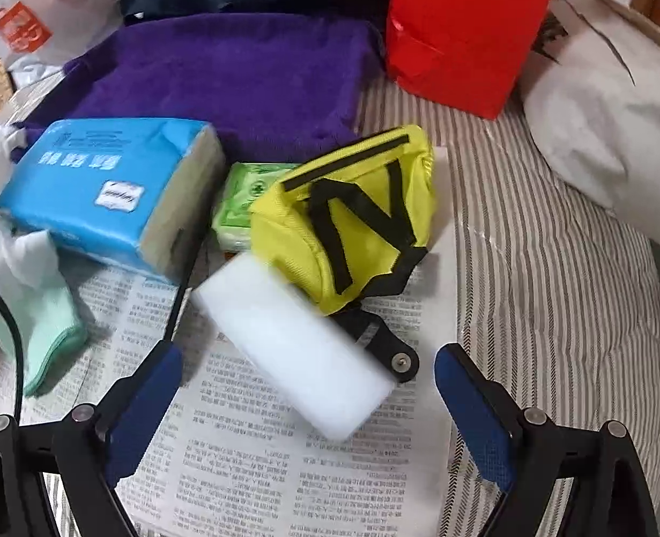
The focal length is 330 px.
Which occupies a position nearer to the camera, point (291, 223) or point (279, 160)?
point (291, 223)

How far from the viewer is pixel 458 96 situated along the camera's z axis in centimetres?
24.7

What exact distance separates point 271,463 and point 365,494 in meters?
0.049

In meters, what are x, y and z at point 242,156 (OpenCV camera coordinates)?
(-0.054, -0.070, 0.194)

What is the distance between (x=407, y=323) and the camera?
17.5cm

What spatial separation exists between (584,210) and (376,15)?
284 millimetres

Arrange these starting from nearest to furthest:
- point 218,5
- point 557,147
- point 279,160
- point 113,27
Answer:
point 279,160 → point 557,147 → point 218,5 → point 113,27

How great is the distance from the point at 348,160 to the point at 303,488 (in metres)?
0.159

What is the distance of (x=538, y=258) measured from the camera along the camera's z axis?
0.200 m

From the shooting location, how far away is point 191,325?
0.557ft

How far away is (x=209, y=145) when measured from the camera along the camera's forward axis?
6.74 inches

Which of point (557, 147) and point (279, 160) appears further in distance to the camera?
point (557, 147)

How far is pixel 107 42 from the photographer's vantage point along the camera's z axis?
0.275 m

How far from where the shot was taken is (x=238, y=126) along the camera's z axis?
233 mm

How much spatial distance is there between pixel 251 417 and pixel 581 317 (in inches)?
8.72

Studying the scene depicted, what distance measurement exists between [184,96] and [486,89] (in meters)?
0.271

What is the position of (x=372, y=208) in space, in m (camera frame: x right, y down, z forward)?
(0.020, -0.028, 0.154)

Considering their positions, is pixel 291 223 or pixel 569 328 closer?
pixel 291 223

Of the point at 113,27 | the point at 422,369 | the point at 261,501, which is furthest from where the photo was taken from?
the point at 113,27

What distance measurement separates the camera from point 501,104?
0.241m

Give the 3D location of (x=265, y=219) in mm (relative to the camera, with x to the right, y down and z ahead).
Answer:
(-27, -20, 136)

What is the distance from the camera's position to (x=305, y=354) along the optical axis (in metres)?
0.127

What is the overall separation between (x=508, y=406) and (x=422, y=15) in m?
0.258
